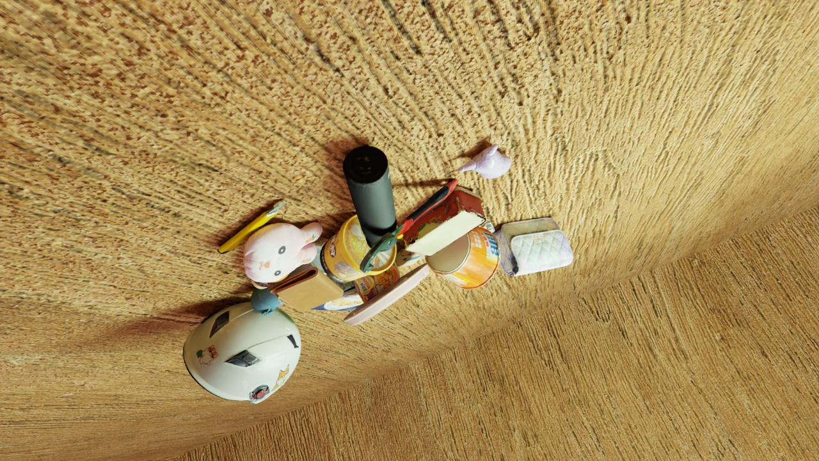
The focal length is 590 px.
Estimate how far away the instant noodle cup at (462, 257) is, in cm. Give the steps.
Edge pixels: (431, 271), (493, 234)
True span across the view ≈ 15.9 cm
Apparent span = √((493 − 431)² + (271 − 234)²) = 72 px
Depth = focal length × true span ÷ apparent span = 590 × 15.9 ÷ 72 = 130.3 cm
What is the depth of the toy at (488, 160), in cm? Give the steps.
Edge pixels: (460, 172), (496, 145)
True span across the view ≈ 8.1 cm
Apparent span = √((496 − 460)² + (172 − 145)²) = 45 px
Depth = focal length × true span ÷ apparent span = 590 × 8.1 ÷ 45 = 106.2 cm
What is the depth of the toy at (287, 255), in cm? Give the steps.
Edge pixels: (245, 273), (321, 225)
True span across the view ≈ 15.9 cm
Apparent span = √((321 − 245)² + (273 − 225)²) = 90 px
Depth = focal length × true span ÷ apparent span = 590 × 15.9 ÷ 90 = 104.2 cm
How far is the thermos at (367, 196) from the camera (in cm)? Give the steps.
Edge pixels: (359, 147), (386, 234)
True span across the view ≈ 15.1 cm
Apparent span = √((386 − 359)² + (234 − 147)²) = 91 px
Depth = focal length × true span ÷ apparent span = 590 × 15.1 ÷ 91 = 97.9 cm
